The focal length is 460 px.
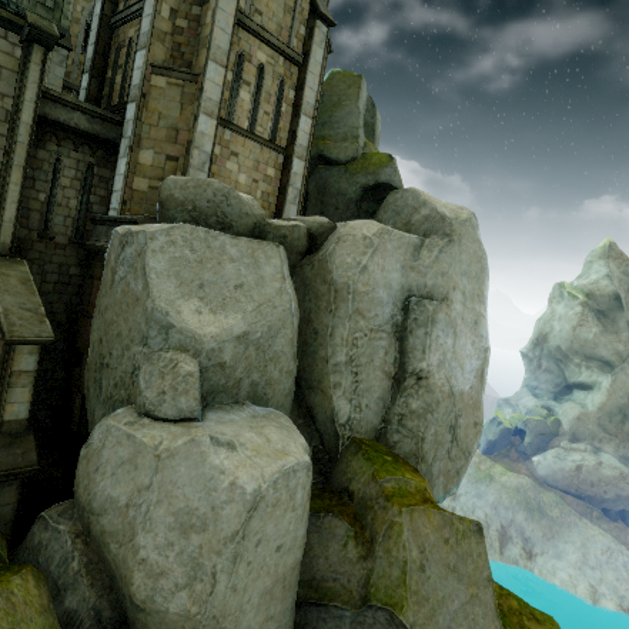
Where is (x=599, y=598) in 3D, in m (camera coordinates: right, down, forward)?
(23.19, 22.82, 37.48)

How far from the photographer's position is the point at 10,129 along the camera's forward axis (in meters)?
12.4

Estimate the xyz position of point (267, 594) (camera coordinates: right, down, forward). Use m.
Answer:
(-0.90, 5.45, 9.43)

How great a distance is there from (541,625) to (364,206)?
1609 cm

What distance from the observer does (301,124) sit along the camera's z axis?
1692cm

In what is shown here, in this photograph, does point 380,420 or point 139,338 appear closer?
point 139,338

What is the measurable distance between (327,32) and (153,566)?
58.9ft

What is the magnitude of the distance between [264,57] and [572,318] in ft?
172

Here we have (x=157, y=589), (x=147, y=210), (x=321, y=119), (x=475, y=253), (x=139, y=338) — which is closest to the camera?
(x=157, y=589)

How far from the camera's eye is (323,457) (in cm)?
1372

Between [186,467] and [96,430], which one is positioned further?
[96,430]

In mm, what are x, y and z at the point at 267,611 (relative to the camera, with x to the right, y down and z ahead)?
(-904, 5838, 9539)

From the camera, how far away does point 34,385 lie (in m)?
11.3

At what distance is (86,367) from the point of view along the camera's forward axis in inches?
514

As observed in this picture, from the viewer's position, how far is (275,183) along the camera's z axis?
56.4 ft

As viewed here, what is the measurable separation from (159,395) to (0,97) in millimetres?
9469

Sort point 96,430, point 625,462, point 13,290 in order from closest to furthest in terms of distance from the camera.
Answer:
point 96,430
point 13,290
point 625,462

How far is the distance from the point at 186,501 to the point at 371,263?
7.93m

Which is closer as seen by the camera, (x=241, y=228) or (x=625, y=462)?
(x=241, y=228)

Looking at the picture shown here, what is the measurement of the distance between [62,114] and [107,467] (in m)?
10.4

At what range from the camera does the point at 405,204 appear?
17552 mm

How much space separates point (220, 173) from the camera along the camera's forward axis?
604 inches

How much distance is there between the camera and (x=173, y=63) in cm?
1427
